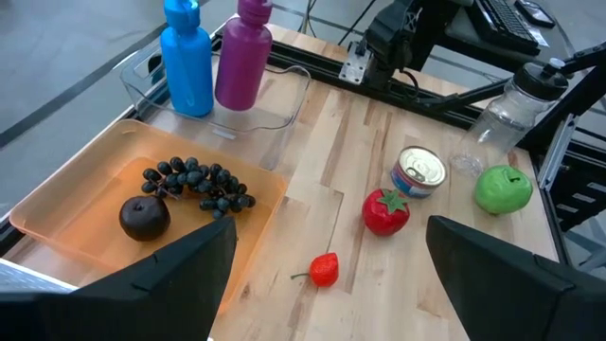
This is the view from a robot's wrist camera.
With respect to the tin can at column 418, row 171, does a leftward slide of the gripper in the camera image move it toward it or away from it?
away from it

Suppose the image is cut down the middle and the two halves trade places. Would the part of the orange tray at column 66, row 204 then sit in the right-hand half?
yes

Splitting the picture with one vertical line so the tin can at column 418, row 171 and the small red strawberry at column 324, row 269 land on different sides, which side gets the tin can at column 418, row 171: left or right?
right

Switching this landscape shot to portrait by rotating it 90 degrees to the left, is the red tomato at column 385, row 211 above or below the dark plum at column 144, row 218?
above

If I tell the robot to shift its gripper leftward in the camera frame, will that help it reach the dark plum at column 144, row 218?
yes

